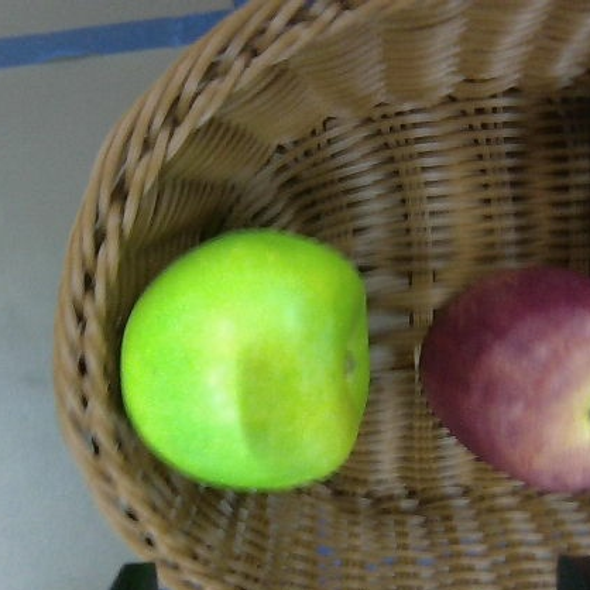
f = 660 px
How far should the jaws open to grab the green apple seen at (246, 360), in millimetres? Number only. 79
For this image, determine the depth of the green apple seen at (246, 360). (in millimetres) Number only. 188
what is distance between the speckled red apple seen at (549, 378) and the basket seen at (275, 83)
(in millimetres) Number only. 123
